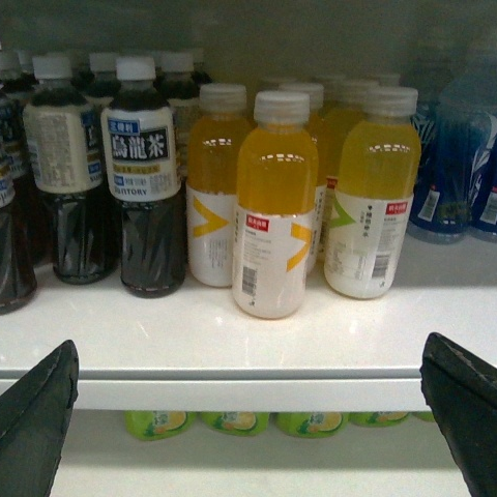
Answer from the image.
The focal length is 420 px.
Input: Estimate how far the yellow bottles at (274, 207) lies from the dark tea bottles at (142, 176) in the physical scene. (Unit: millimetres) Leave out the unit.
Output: 110
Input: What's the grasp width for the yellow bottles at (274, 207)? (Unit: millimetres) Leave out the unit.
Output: 60
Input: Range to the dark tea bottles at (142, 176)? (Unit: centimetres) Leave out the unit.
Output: 33.6
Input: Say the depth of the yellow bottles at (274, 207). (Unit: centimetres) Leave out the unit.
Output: 31.4
